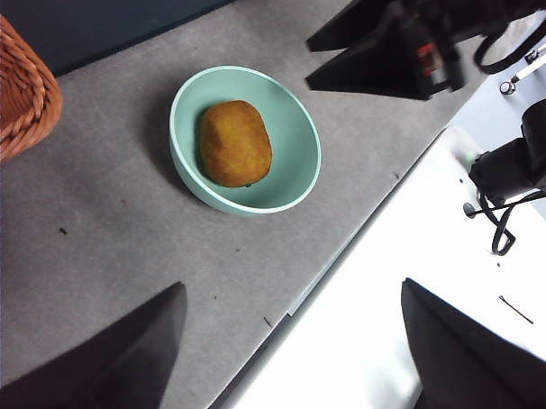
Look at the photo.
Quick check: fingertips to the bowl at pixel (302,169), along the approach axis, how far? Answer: 219 mm
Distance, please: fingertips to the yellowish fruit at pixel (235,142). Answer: 202 mm
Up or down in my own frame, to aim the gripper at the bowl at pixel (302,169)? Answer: down
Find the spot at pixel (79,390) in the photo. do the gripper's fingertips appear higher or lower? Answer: higher
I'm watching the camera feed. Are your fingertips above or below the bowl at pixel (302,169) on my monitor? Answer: below
